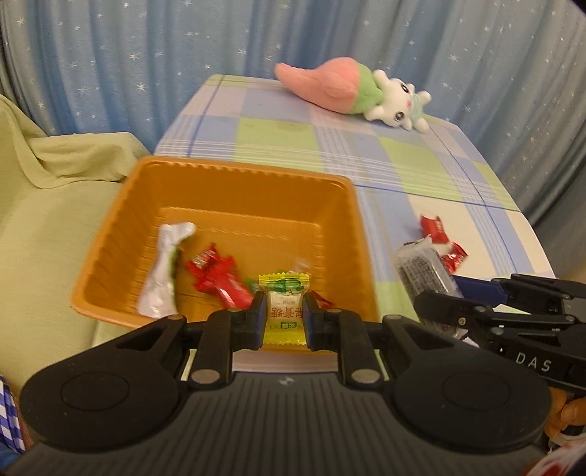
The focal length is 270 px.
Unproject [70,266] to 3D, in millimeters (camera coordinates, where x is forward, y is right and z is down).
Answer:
(591, -610, 99)

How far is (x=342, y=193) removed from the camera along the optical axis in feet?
1.068

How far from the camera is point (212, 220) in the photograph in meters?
0.339

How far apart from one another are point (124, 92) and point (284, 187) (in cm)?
78.9

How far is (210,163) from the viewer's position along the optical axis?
1.024 feet

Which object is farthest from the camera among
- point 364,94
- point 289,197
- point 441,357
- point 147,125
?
point 147,125

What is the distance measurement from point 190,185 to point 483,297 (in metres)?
0.330

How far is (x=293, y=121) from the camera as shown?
1.748ft

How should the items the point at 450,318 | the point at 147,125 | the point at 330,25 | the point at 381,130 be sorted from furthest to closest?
the point at 147,125, the point at 330,25, the point at 381,130, the point at 450,318

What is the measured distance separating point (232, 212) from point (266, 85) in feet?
1.520

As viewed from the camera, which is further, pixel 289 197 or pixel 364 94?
pixel 364 94

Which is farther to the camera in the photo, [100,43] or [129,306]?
[100,43]

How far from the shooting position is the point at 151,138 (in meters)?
0.858

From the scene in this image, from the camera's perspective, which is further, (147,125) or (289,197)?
(147,125)

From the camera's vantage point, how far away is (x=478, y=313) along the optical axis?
4.96 inches

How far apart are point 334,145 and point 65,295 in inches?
30.03

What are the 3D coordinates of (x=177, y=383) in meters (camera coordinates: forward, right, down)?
(0.056, -0.027, 0.037)

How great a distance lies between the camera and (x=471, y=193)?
48.7 cm

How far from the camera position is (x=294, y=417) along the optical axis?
0.047 m

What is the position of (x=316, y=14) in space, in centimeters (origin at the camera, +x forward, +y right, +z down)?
(60.8, 9.2, -63.5)

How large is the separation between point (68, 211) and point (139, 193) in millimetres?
685

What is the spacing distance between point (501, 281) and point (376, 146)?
42.5 centimetres

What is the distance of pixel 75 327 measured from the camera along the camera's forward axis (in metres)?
0.501
